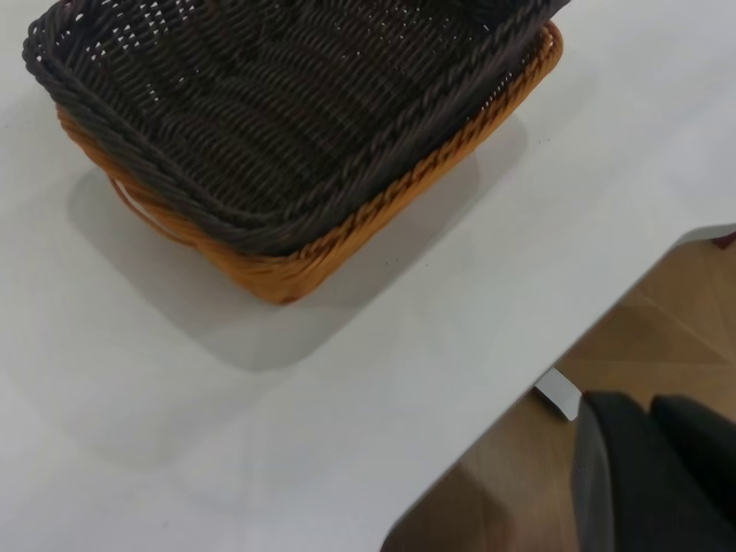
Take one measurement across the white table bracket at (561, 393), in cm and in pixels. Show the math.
True span ≈ 6.0 cm
Endpoints: (552, 404), (572, 383)
Apparent span = √((572 − 552)² + (404 − 383)²) = 29 px
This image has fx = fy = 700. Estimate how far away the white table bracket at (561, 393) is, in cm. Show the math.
Depth = focal length × true span / apparent span = 700 × 6.0 / 29 = 144.8 cm
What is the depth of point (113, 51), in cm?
45.6
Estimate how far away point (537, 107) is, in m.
0.569
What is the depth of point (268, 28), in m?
0.535
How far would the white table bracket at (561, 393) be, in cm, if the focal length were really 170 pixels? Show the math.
Depth = focal length × true span / apparent span = 170 × 6.0 / 29 = 35.2 cm
